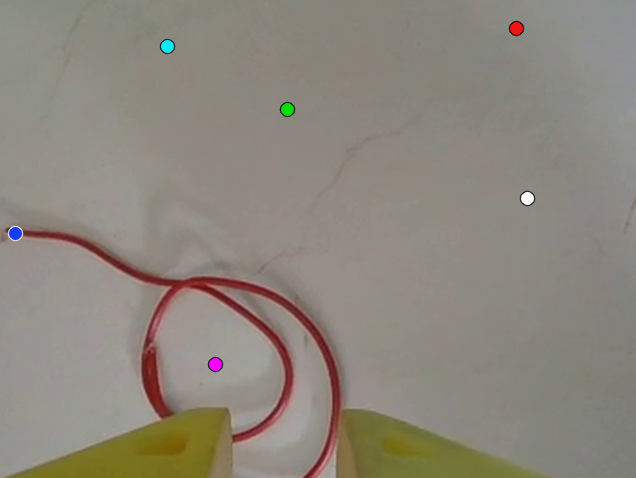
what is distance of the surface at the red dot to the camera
That's 0.261m.
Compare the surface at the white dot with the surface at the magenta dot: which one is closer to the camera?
The surface at the white dot sits closer.
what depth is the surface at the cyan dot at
Depth: 0.323m.
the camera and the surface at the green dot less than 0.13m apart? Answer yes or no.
No.
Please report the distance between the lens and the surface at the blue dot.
Roughly 0.349m.
